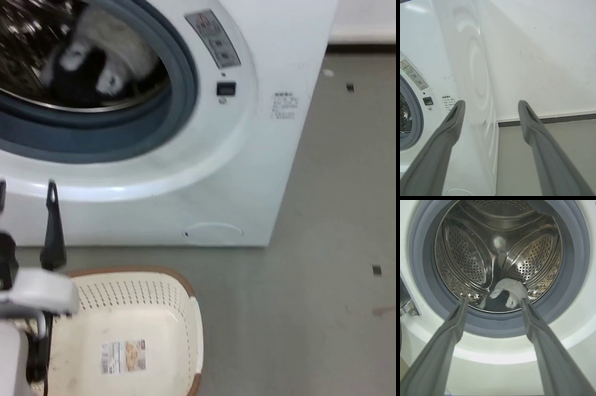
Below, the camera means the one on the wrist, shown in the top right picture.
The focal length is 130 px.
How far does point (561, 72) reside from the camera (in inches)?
31.05

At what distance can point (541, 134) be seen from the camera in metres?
0.081

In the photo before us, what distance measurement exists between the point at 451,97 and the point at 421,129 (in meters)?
0.174

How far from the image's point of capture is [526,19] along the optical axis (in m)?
0.685

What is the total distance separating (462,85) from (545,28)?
59.7cm

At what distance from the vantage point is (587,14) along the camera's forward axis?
0.664 meters

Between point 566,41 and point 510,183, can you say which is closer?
point 510,183

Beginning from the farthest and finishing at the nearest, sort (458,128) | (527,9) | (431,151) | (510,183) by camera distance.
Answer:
(527,9), (510,183), (458,128), (431,151)

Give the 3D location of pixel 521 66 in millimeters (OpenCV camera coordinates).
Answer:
(136, -186, 786)

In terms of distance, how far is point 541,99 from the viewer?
0.864m

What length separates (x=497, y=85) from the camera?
0.843 metres

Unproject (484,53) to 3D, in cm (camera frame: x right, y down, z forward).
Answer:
(-7.4, -23.0, 68.8)

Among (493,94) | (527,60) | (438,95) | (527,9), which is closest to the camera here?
(438,95)

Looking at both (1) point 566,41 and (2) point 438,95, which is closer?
(2) point 438,95

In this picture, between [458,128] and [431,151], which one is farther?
[458,128]

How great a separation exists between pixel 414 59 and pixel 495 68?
21.97 inches

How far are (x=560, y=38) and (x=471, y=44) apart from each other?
0.506 m

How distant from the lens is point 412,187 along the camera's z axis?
0.051 m

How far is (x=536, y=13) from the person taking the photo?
0.673 metres

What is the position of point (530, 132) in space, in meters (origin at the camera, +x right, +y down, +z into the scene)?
(0.020, 0.022, 0.086)

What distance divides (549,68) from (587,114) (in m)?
0.394

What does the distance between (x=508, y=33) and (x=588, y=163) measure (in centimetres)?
74.3

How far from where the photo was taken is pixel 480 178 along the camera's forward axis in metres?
0.426
